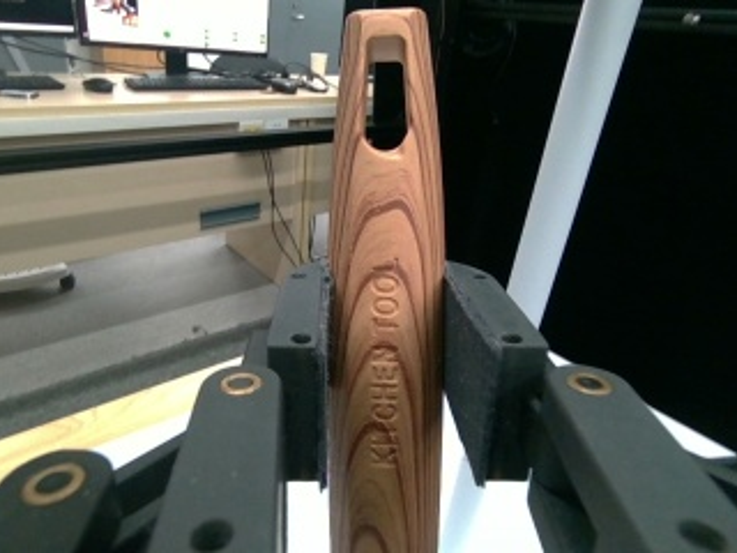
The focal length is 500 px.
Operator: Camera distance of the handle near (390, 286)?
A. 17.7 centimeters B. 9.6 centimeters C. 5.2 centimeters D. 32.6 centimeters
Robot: B
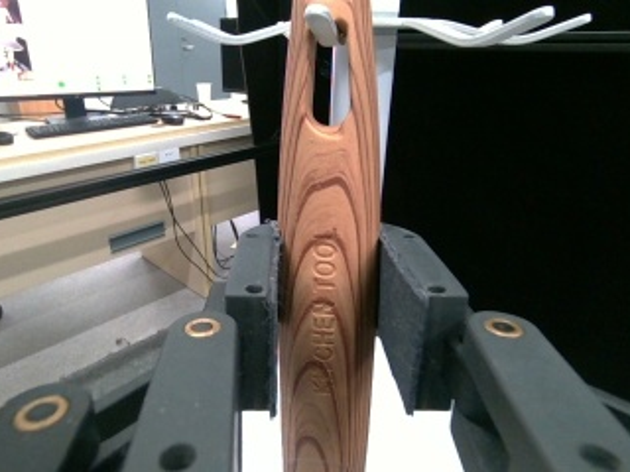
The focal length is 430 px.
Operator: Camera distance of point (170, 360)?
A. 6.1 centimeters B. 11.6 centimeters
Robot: A
